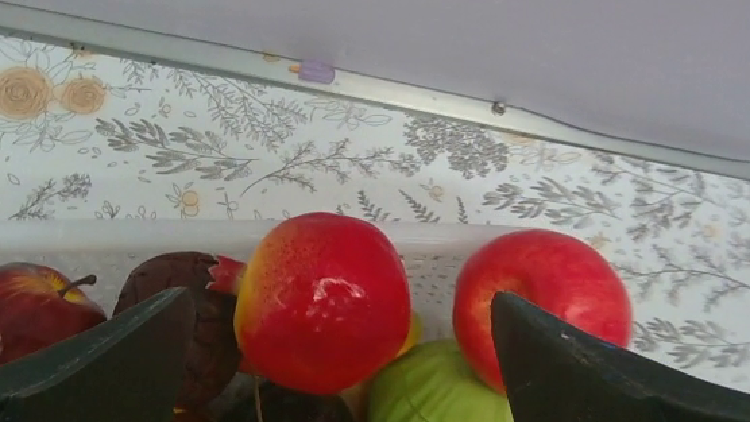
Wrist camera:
In a pixel editor, which arrow, right or left, would you hold to drag a marker placed on the red-yellow fruit near 321,299 over to the red apple?

Right.

In the camera view, does sliding the red apple away from the red-yellow fruit near 321,299 mean moving it right or left?

Right.

